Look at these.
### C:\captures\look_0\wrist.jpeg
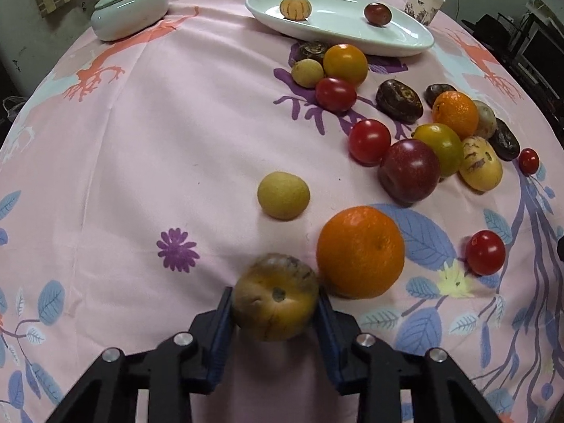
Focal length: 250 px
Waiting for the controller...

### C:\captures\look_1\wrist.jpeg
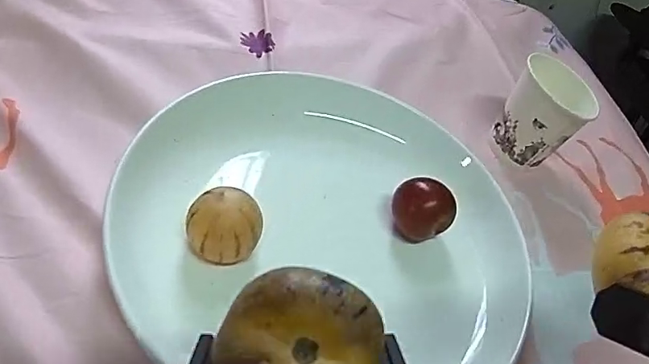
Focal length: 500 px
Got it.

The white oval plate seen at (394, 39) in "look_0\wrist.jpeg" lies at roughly 9.3 in from the camera.
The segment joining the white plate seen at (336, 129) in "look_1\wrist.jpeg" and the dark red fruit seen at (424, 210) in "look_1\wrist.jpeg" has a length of 3.7 in.
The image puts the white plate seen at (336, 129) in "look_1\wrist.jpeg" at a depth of 13.9 in.
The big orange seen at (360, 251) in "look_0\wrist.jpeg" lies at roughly 4.0 in from the camera.
